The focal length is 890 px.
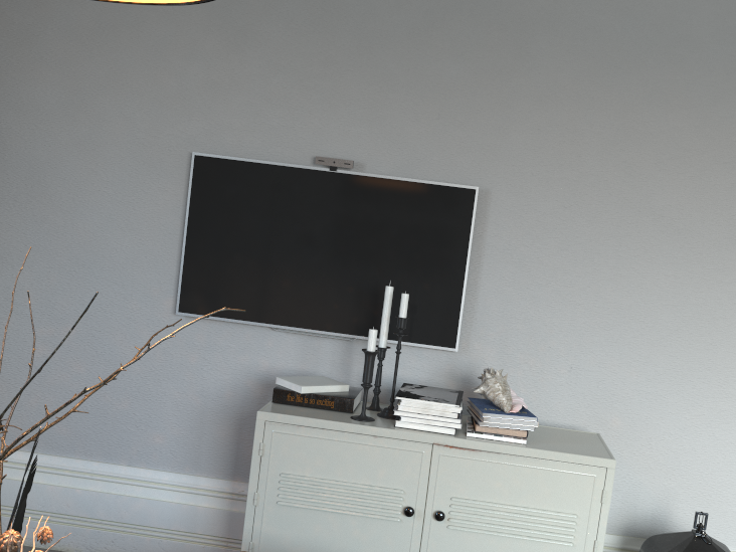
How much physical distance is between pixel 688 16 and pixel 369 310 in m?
1.56

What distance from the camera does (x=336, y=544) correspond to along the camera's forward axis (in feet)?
9.37

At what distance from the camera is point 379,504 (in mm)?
2835

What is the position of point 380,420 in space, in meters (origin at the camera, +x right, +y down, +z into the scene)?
(0.04, 0.48, 2.93)

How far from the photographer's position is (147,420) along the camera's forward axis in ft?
11.4

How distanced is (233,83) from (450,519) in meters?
1.75

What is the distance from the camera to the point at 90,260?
136 inches

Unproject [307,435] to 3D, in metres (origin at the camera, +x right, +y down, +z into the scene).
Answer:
(-0.19, 0.51, 2.85)

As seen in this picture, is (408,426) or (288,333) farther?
(288,333)

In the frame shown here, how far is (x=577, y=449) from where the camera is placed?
2826mm

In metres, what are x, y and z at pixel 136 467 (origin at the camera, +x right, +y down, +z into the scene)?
(-0.89, 0.74, 3.47)

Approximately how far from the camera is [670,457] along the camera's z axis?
3223 mm

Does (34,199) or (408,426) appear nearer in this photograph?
(408,426)

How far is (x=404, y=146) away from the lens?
10.8ft

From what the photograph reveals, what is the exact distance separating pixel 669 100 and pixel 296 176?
1.38 m

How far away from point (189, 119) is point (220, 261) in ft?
1.79

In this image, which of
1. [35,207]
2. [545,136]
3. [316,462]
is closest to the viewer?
[316,462]

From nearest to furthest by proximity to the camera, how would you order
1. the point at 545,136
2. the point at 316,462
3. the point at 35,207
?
the point at 316,462 < the point at 545,136 < the point at 35,207

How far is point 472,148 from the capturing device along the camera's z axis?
10.7 feet

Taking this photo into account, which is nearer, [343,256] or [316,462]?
[316,462]

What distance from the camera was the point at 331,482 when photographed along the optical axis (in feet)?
9.33

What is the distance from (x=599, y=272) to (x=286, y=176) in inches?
47.4

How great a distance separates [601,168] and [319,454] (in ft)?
4.71
